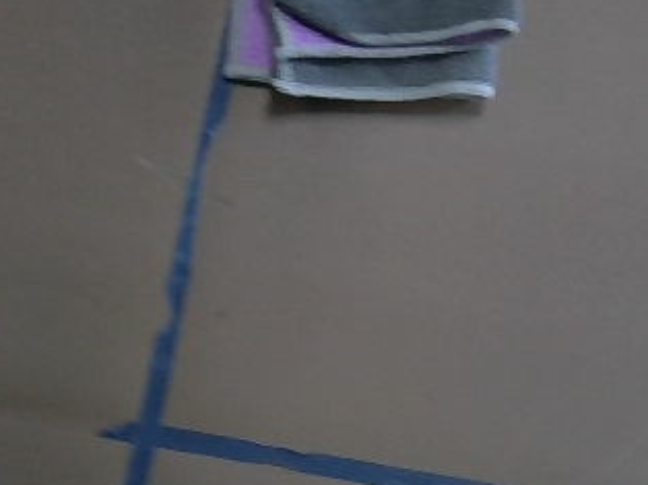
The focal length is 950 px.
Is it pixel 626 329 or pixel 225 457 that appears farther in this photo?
pixel 626 329

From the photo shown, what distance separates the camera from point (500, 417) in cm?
42.8

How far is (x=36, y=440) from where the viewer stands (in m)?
0.399

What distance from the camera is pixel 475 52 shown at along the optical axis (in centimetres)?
44.0

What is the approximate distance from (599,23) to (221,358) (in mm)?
236

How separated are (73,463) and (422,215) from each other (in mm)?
190

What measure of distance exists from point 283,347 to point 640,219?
17.6 cm

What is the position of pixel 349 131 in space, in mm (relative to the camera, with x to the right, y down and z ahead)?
(11, -50, 440)

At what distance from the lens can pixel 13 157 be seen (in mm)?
417

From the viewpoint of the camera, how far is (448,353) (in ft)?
1.409

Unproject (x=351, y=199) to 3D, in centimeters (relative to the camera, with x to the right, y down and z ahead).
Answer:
(1.2, -1.9, 43.5)

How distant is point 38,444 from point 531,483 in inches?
8.58

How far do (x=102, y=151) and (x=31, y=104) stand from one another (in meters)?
0.037

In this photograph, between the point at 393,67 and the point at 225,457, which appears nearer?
the point at 225,457

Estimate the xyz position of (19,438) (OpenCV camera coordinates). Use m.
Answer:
(-0.131, 0.084, 0.399)

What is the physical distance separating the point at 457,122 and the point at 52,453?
9.20 inches

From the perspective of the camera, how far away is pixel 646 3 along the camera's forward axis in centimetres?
46.8

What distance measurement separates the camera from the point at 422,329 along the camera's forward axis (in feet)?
1.410

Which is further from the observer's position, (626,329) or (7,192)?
(626,329)

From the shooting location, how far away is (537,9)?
0.460 meters

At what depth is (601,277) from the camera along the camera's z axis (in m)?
0.445
